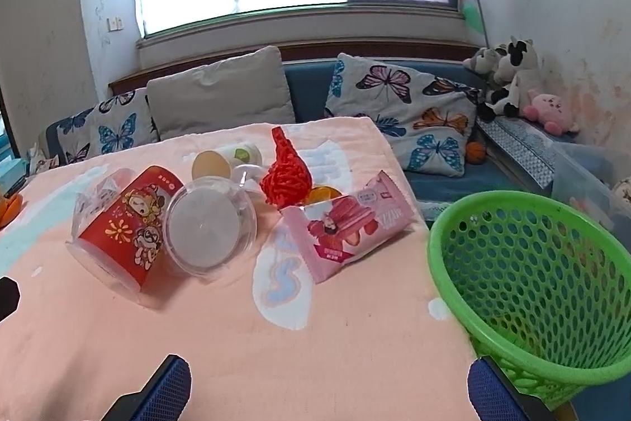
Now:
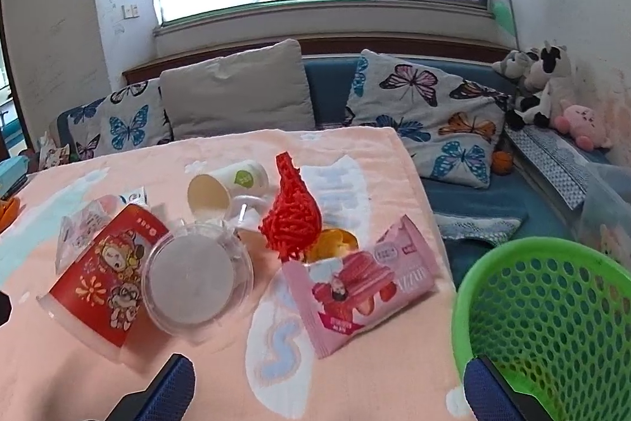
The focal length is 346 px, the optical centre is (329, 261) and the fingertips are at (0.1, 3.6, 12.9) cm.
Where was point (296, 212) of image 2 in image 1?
[291, 170]
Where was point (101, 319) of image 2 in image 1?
[127, 255]
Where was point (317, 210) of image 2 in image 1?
[308, 171]
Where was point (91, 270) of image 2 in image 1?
[119, 215]
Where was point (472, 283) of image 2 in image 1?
[443, 222]
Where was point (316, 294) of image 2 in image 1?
[311, 230]
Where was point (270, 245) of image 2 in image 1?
[269, 199]
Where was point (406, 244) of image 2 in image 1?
[383, 191]
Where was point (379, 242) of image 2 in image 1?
[361, 190]
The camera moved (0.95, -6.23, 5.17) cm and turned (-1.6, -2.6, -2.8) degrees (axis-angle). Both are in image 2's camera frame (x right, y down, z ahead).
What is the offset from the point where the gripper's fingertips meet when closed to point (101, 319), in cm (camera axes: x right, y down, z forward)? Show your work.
In image 1: (127, 255)
Lens distortion: too large to triangulate
Depth ≈ 20.9 cm
Right of the camera ≈ -16.6 cm
Down from the camera ≈ 4.2 cm
From the fingertips = (right, down, depth) - fingertips = (-16.6, 4.2, 20.9) - (0.1, 3.6, 12.9) = (-16.7, 0.6, 8.0) cm
Would the fingertips close on that exact spot? no
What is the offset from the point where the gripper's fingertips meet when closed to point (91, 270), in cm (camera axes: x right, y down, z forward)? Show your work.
In image 1: (119, 215)
Lens distortion: too large to triangulate
Depth ≈ 21.1 cm
Right of the camera ≈ -17.6 cm
Down from the camera ≈ 0.6 cm
From the fingertips = (right, down, depth) - fingertips = (-17.6, 0.6, 21.1) - (0.1, 3.6, 12.9) = (-17.7, -3.0, 8.2) cm
Would the fingertips close on that exact spot? no
